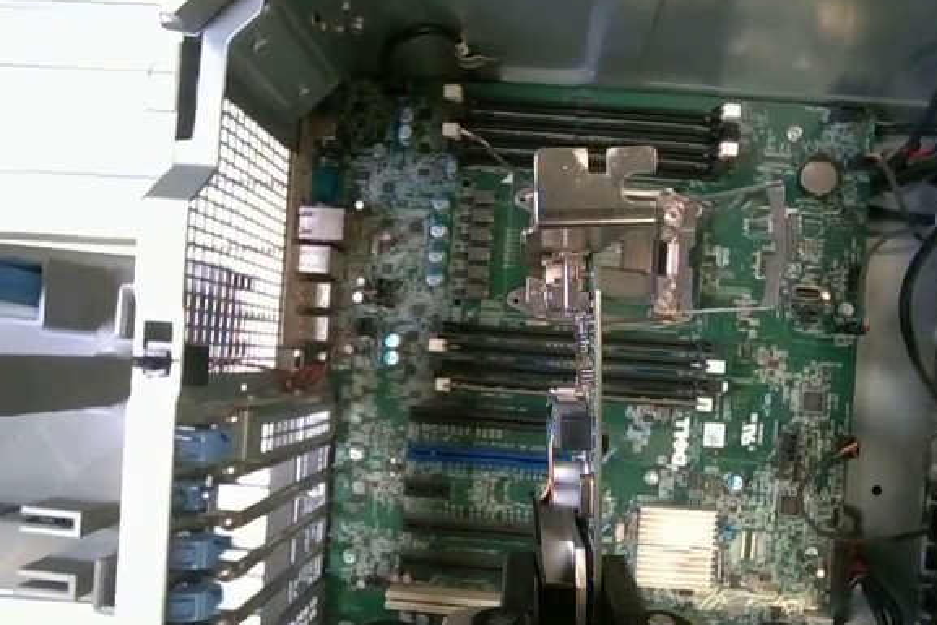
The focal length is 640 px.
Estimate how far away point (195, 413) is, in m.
0.24
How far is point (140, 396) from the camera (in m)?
0.21
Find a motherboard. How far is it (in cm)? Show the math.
Pixel: (726, 393)
Edge pixels: (334, 357), (855, 365)
Apparent size = √((855 − 334)² + (365 − 357)²) = 521 px
Actual size ≈ 28.6 cm
Depth = focal length × actual size ÷ apparent size = 640 × 28.6 ÷ 521 = 35.1 cm
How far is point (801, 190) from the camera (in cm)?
34.2
